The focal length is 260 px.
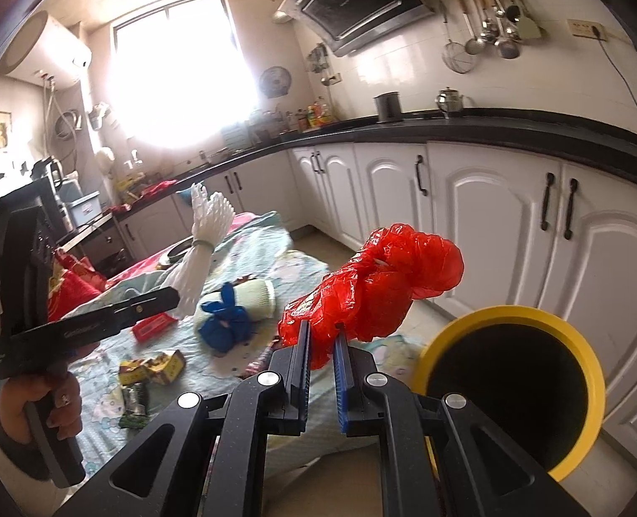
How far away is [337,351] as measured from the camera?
0.330 ft

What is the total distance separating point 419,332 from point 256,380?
1006 mm

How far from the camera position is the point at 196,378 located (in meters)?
0.274

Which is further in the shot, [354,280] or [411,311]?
[411,311]

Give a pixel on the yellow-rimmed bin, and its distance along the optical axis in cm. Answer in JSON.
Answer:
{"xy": [508, 381], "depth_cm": 31.4}

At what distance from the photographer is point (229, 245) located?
59.5 cm

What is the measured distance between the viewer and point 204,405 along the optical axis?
6.6cm

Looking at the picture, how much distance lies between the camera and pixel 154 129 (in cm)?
166.6

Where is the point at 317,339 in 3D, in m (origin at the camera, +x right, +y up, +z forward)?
(-0.001, -0.039, 0.118)

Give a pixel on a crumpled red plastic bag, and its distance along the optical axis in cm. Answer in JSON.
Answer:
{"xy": [378, 285], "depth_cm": 13.3}

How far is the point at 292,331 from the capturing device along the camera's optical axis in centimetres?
13.1

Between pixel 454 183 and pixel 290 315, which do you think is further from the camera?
pixel 454 183

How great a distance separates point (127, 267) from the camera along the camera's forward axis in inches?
50.40

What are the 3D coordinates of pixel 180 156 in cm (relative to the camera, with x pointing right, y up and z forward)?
(-117.7, 88.0, 184.0)

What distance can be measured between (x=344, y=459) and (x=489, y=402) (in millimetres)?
300

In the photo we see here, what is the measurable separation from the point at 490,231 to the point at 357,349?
2.070 ft

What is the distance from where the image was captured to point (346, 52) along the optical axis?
133.5 centimetres

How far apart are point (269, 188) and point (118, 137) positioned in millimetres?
1504

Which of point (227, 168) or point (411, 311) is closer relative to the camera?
point (411, 311)
